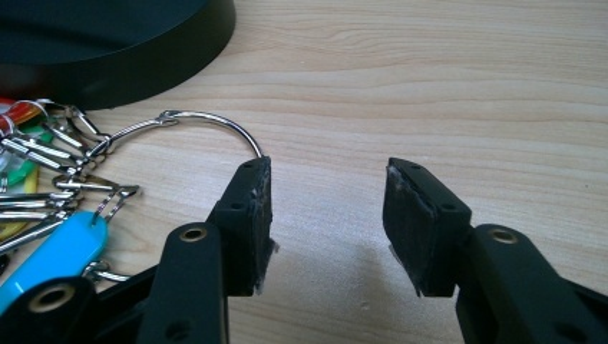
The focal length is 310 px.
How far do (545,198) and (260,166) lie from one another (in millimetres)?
120

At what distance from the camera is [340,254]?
0.121 meters

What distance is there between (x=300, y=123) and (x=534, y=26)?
169mm

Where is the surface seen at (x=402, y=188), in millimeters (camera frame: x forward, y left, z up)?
(87, -28, -5)

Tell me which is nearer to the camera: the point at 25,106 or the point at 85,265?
the point at 85,265

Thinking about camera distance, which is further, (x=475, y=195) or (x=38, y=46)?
(x=38, y=46)

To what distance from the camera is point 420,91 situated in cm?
16.8

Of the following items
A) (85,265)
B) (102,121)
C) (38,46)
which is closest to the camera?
(85,265)

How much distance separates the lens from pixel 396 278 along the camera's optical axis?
115 millimetres

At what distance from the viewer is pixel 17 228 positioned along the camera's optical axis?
12.9 cm

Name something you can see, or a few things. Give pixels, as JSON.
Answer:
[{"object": "ring", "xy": [215, 119]}]

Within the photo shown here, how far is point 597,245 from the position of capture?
0.118 m

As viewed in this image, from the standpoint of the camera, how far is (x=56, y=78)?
0.492 ft

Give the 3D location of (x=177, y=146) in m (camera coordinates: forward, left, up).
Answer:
(0.155, 0.063, 0.012)

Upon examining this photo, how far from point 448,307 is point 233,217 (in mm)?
86

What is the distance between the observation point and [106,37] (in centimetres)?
20.8

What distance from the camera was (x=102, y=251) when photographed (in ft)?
0.385

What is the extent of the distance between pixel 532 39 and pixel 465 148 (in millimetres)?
106
